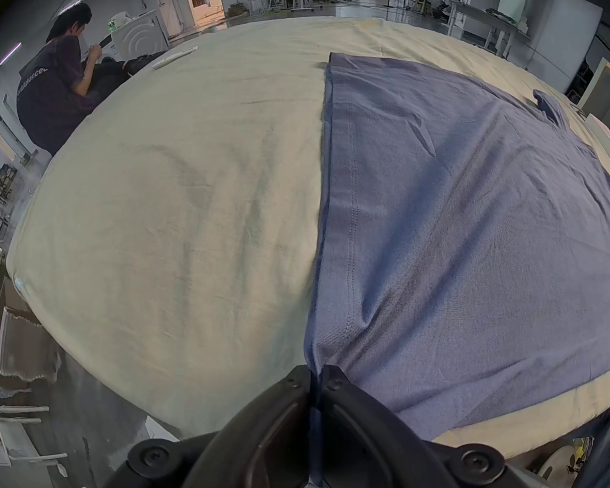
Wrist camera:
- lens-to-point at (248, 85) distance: 27 centimeters
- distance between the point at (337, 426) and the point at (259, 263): 11 centimeters
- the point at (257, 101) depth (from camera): 24 centimeters
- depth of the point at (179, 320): 13 centimeters
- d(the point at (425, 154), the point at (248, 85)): 25 centimeters
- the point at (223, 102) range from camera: 26 centimeters
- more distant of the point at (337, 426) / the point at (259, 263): the point at (259, 263)
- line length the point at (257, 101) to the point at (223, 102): 5 centimeters
